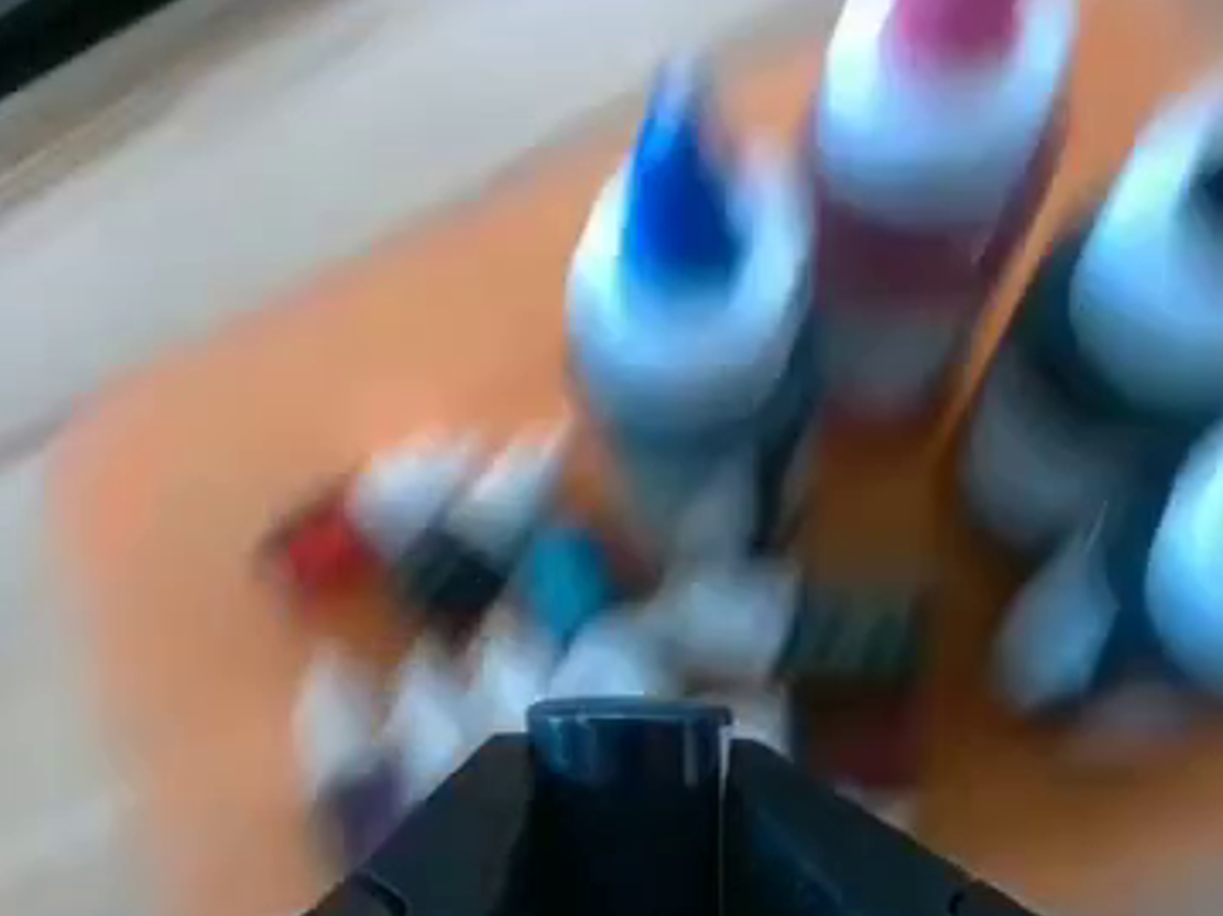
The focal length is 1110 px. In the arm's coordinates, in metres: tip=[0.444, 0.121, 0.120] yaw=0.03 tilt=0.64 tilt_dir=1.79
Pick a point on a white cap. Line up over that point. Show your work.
White cap: pixel (403, 492)
Where the gripper would land: (645, 798)
Error right in the picture ≈ -0.050 m
Error up in the picture ≈ 0.070 m
Picture right, in the arm's axes = (cos(yaw), sin(yaw)) = (cos(0.03), sin(0.03)) = (1.000, 0.030)
Picture up, in the arm's axes = (-sin(yaw), cos(yaw)) = (-0.030, 1.000)
Move = error right × picture right + error up × picture up = -0.050 × (1.000, 0.030) + 0.070 × (-0.030, 1.000) = (-0.052, 0.069) m
New position = tip + move = (0.444, 0.121) + (-0.052, 0.069) = (0.392, 0.190) m
Length of the move = √((-0.052)² + 0.069²) = 0.086 m
Lined up before the move (within 0.02 m)? 0.086 ≥ 0.02, so no
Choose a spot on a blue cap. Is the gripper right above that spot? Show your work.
Blue cap: pixel (683, 233)
Where the gripper would land: (645, 798)
Error right in the picture ≈ 0.006 m
Error up in the picture ≈ 0.062 m
Picture right, in the arm's axes = (cos(yaw), sin(yaw)) = (cos(0.03), sin(0.03)) = (1.000, 0.030)
Picture up, in the arm's axes = (-sin(yaw), cos(yaw)) = (-0.030, 1.000)
Move = error right × picture right + error up × picture up = 0.006 × (1.000, 0.030) + 0.062 × (-0.030, 1.000) = (0.004, 0.062) m
New position = tip + move = (0.444, 0.121) + (0.004, 0.062) = (0.448, 0.183) m
Length of the move = √(0.004² + 0.062²) = 0.062 m
Lined up (within 0.02 m)? 0.062 ≥ 0.02, so no
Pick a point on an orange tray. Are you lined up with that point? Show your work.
Orange tray: pixel (417, 342)
Where the gripper would land: (645, 798)
Error right in the picture ≈ -0.052 m
Error up in the picture ≈ 0.110 m
Picture right, in the arm's axes = (cos(yaw), sin(yaw)) = (cos(0.03), sin(0.03)) = (1.000, 0.030)
Picture up, in the arm's axes = (-sin(yaw), cos(yaw)) = (-0.030, 1.000)
Move = error right × picture right + error up × picture up = -0.052 × (1.000, 0.030) + 0.110 × (-0.030, 1.000) = (-0.055, 0.108) m
New position = tip + move = (0.444, 0.121) + (-0.055, 0.108) = (0.389, 0.229) m
Length of the move = √((-0.055)² + 0.108²) = 0.121 m
Lined up (within 0.02 m)? 0.121 ≥ 0.02, so no
